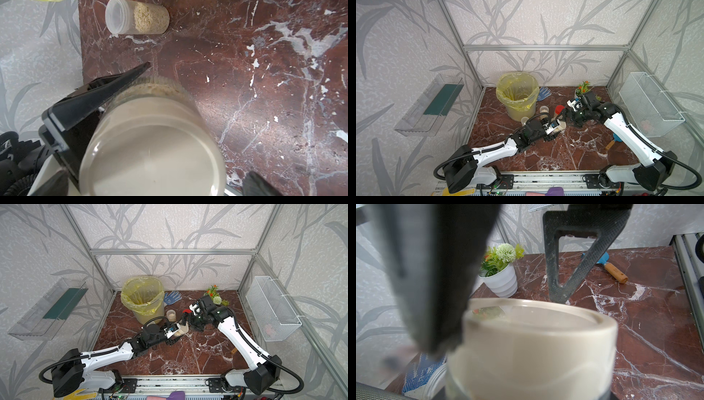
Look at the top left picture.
### In the gripper frame, what is the left/right and up/down move toward the squat jar at (x=150, y=159)? (Unit: millimetres) No need to be exact. Write numbers in words.
left two millimetres, up ten millimetres

